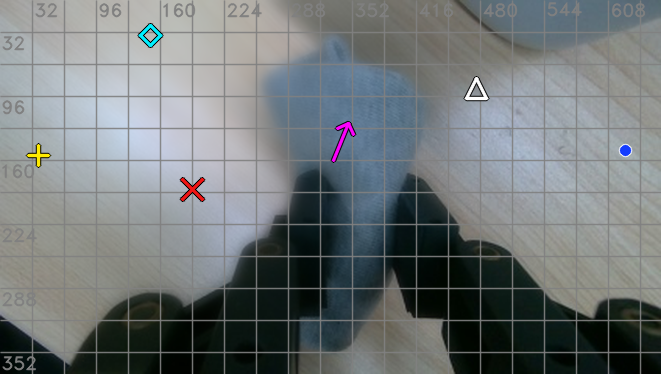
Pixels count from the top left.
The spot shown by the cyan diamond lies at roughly 12 centimetres from the camera.
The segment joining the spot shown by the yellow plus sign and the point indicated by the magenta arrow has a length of 12 centimetres.
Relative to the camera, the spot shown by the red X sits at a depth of 13 centimetres.
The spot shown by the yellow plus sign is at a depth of 13 centimetres.
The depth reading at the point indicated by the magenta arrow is 8 centimetres.
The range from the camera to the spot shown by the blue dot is 13 centimetres.
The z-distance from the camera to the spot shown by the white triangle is 13 centimetres.
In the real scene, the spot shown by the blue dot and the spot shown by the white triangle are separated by 6 centimetres, point to point.
